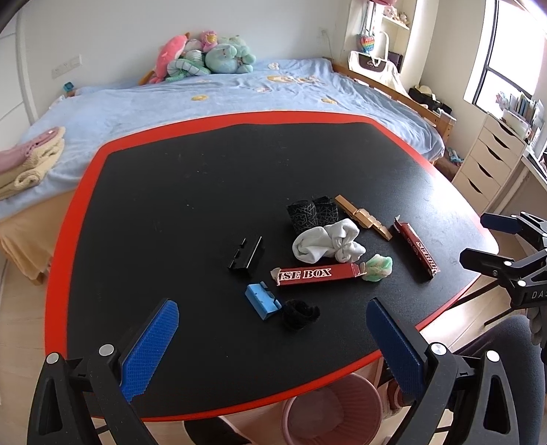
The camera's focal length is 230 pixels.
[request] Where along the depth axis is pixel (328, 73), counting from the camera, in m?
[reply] About 1.265 m.
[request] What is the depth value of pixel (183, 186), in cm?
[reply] Roughly 29.8 cm.
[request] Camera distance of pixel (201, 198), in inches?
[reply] 11.2 in, roughly.
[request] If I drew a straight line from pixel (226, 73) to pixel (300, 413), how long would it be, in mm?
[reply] Straight line: 1561 mm.
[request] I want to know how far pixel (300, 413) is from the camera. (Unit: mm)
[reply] Somewhere near 440 mm.
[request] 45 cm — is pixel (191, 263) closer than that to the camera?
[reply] Yes.
